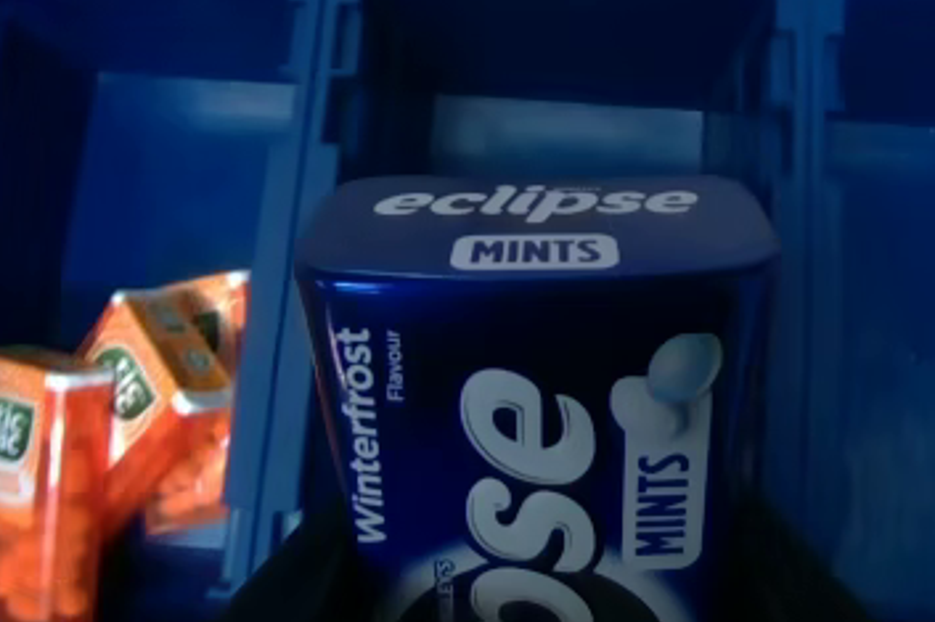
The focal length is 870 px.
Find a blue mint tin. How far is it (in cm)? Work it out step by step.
Position in the image: (528, 403)
Edges: (329, 430), (753, 430)
Size in the image = 753 - 329 = 424 px
Real size ≈ 3.3 cm
Distance from the camera = focal length × real size / size in the image = 870 × 3.3 / 424 = 6.8 cm
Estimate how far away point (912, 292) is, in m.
0.248
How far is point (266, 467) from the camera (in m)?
0.162
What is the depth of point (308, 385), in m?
0.164
